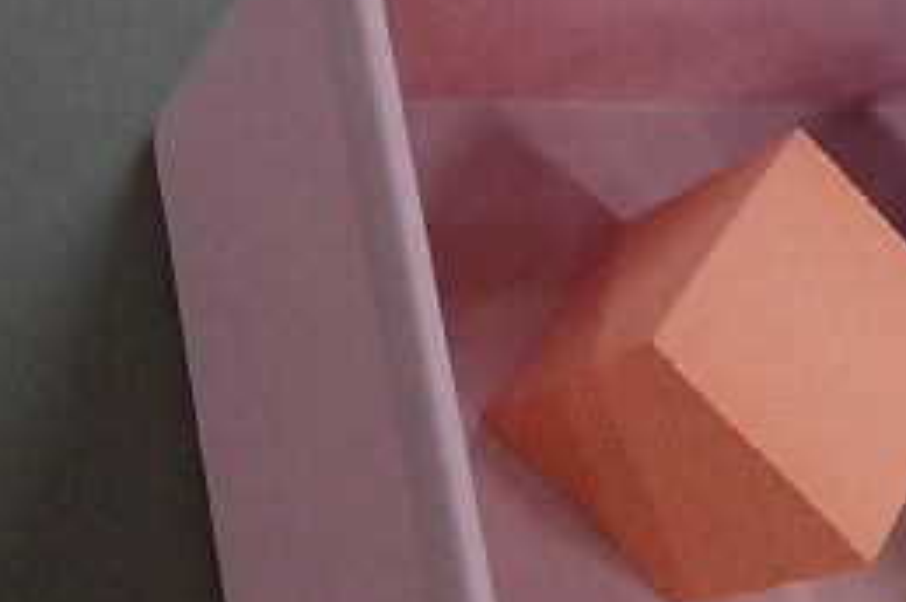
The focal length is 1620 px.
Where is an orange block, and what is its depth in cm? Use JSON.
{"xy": [743, 390], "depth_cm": 29.4}
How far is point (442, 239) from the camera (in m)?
0.335
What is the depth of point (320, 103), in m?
0.238
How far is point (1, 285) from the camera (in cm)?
28.4
